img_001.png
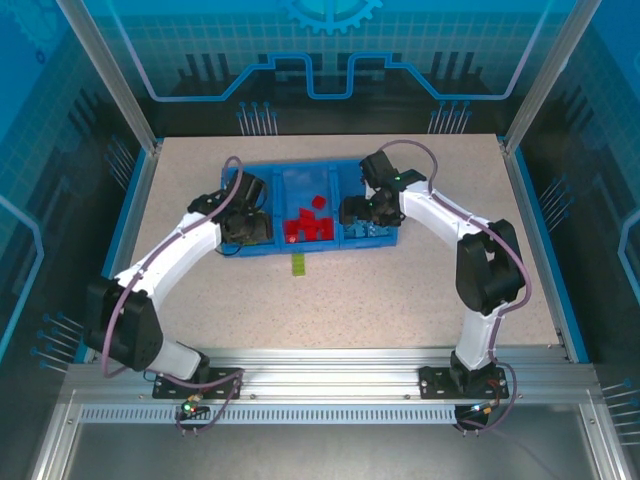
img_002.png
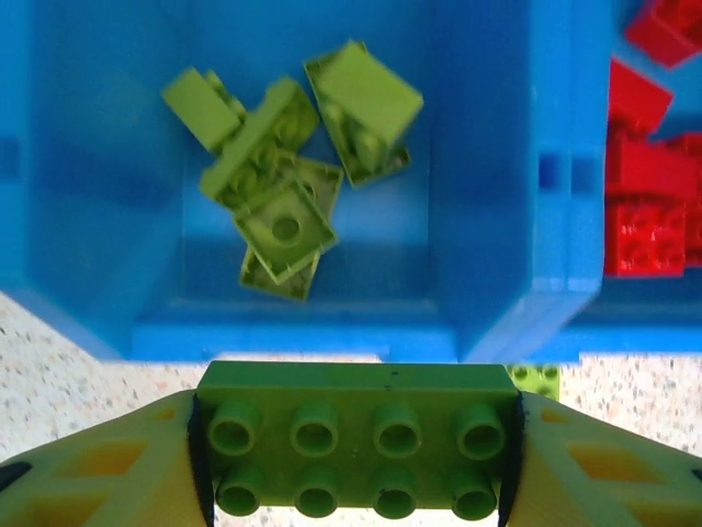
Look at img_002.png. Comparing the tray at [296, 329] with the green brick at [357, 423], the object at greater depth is the tray.
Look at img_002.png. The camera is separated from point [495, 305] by 13.7 centimetres.
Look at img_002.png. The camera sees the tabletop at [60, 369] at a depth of 21.5 centimetres.
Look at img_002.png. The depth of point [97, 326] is 14.1 centimetres.
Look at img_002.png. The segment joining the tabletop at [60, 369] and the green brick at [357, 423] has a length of 20.1 centimetres.
